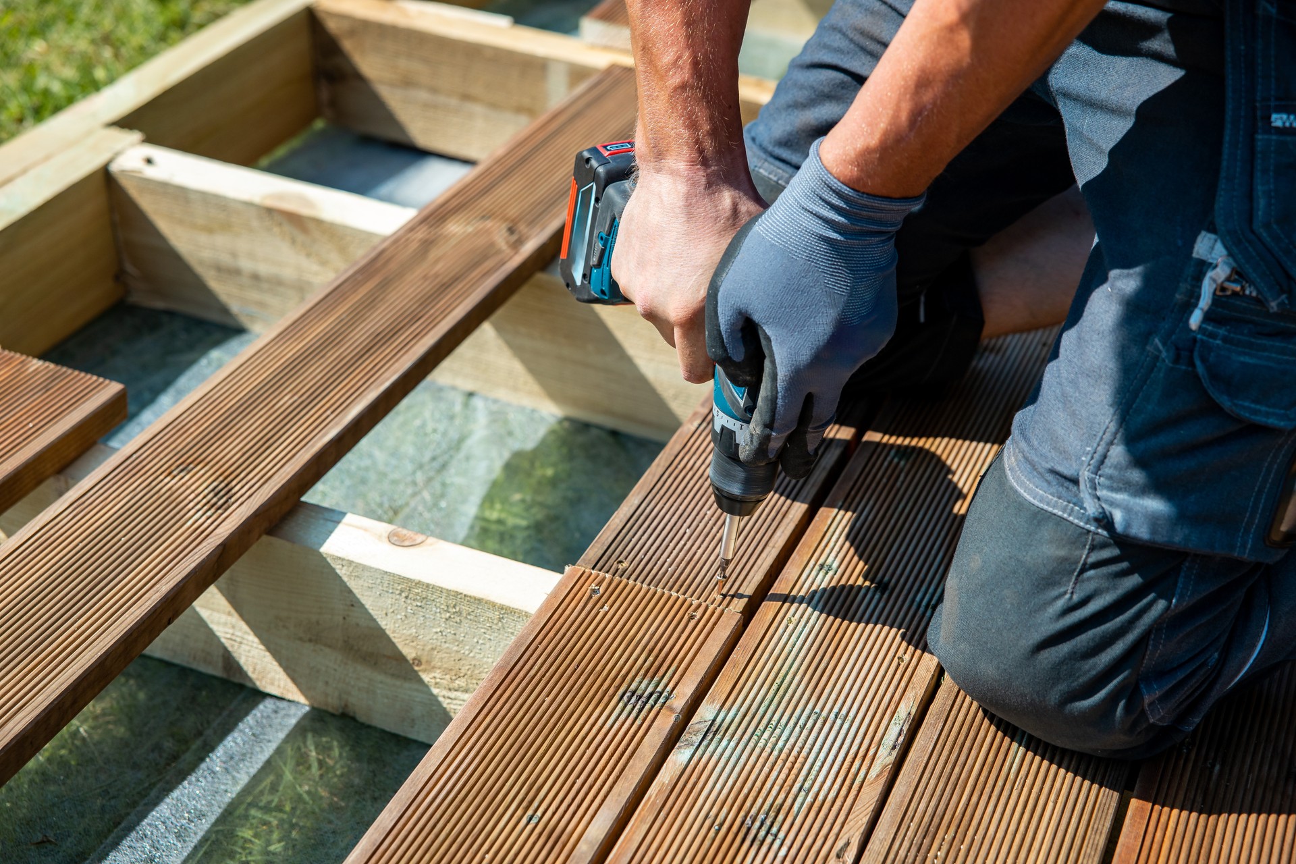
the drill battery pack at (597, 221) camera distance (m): 1.135
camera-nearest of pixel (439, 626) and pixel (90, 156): pixel (439, 626)
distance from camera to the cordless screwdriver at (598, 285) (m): 1.144
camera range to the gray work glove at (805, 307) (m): 1.002
